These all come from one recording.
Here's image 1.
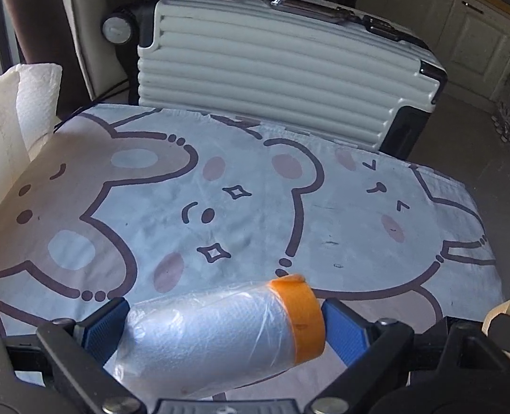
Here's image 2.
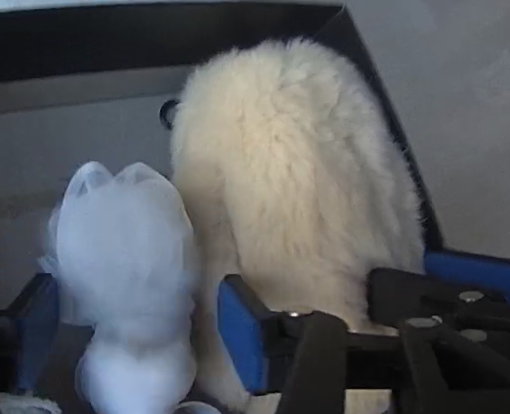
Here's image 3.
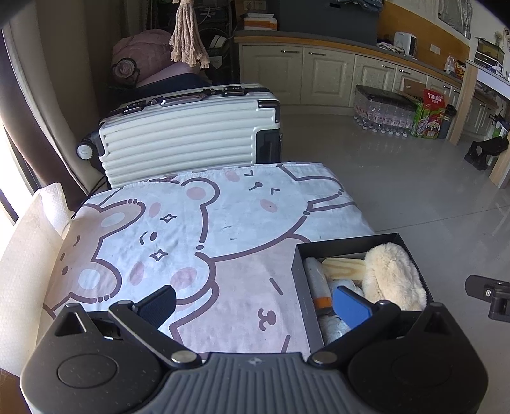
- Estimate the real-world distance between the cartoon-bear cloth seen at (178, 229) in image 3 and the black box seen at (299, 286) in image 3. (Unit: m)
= 0.273
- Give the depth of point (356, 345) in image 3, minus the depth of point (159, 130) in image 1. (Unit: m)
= -0.456
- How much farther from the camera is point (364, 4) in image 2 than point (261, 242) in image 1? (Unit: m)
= 0.219
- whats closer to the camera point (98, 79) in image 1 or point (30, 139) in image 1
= point (30, 139) in image 1
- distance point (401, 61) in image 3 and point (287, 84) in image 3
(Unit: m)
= 0.867
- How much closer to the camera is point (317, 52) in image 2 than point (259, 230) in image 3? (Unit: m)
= 0.265
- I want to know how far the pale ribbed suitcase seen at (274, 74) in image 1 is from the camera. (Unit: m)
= 0.511
